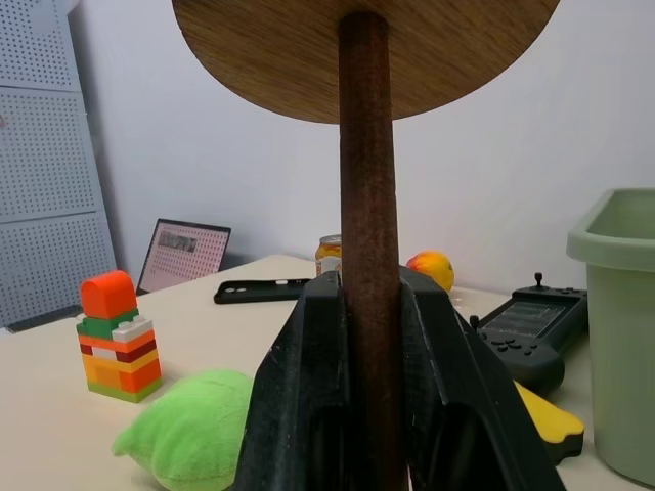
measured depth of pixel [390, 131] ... 95 millimeters
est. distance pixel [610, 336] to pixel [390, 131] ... 221 millimeters
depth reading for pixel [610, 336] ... 234 millimeters
